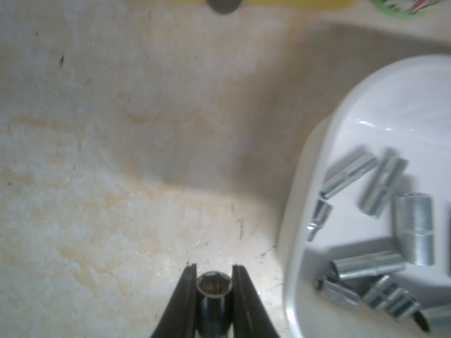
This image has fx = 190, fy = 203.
Please, the length of the small shiny socket at column 412, row 203, in mm? Leave out the unit. 52
At what distance from the camera does the small shiny socket at column 412, row 203 appear, in mm? Leave out the unit. 152
